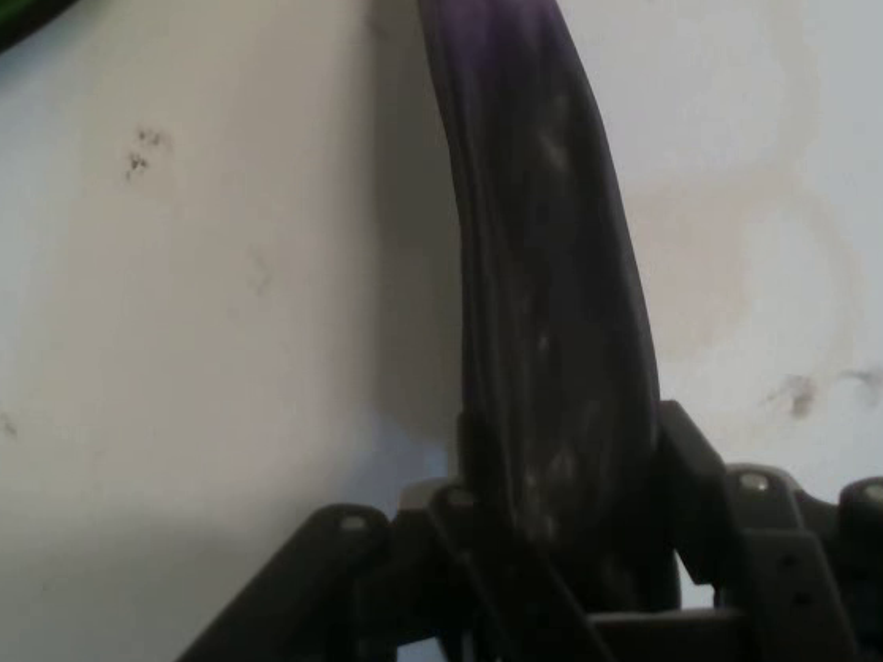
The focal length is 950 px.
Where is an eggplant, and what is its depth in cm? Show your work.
Pixel: (560, 369)
Edge pixels: (462, 254), (629, 238)
Apparent size = √((629 - 462)² + (254 - 238)²) = 168 px
Real size ≈ 3.1 cm
Distance = focal length · real size / apparent size = 950 · 3.1 / 168 = 17.5 cm
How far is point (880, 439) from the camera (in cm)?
25.0
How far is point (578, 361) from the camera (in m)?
0.166
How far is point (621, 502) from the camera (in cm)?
15.9
